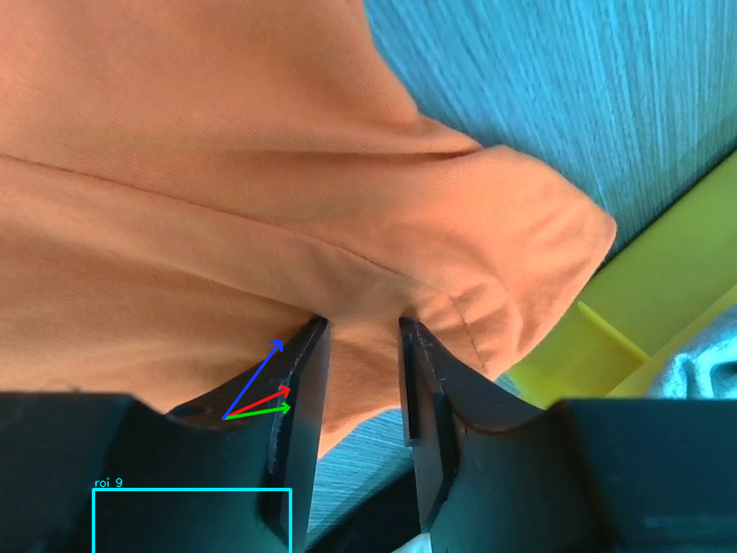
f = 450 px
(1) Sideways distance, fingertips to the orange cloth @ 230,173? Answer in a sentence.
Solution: Relative to the jaws, the side-to-side position of the orange cloth @ 230,173 is 3 centimeters to the left.
